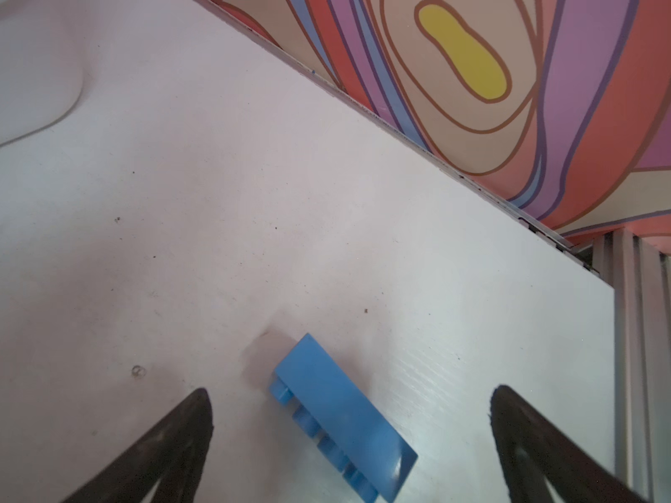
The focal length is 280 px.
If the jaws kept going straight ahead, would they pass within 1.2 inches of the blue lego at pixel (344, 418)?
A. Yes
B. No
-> A. Yes
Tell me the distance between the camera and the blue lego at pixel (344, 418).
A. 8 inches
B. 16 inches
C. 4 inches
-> C. 4 inches
